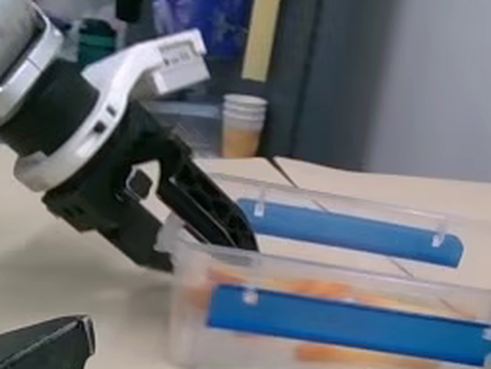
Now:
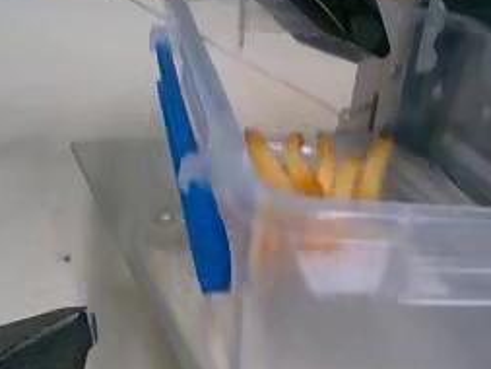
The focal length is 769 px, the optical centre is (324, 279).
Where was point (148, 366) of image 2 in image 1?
out of view
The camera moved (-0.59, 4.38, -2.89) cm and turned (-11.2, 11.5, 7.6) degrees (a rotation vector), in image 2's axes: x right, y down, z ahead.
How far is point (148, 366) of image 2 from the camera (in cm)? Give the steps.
Match in image 1: out of view, so can't triangulate
Depth: about 25.2 cm
